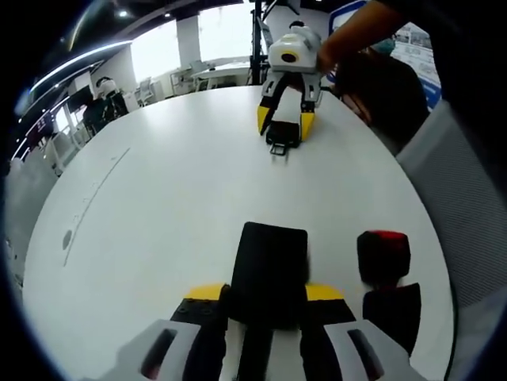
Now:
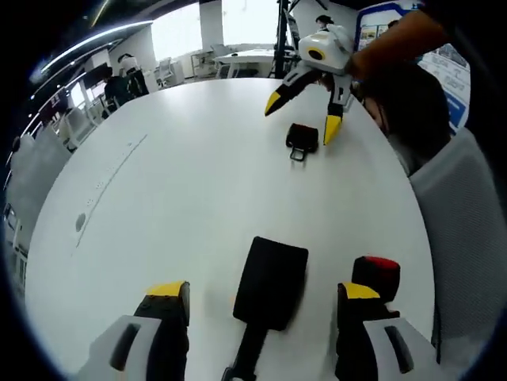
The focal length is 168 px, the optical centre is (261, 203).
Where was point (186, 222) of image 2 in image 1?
[172, 223]
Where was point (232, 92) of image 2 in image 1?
[211, 102]
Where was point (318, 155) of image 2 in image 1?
[300, 148]
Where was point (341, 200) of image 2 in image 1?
[330, 184]
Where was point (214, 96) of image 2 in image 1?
[194, 108]
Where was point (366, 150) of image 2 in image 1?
[348, 139]
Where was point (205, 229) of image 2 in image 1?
[192, 228]
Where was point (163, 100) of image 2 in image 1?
[144, 116]
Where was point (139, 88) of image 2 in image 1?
[121, 110]
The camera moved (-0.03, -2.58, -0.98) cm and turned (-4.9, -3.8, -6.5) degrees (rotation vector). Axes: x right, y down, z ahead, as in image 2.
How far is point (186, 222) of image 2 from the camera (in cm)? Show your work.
Same point in image 1: (172, 223)
Lens distortion: too large to triangulate
Estimated depth ~ 18.6 cm
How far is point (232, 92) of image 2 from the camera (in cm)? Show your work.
Same point in image 1: (211, 102)
Lens distortion: too large to triangulate
Estimated depth ~ 43.7 cm
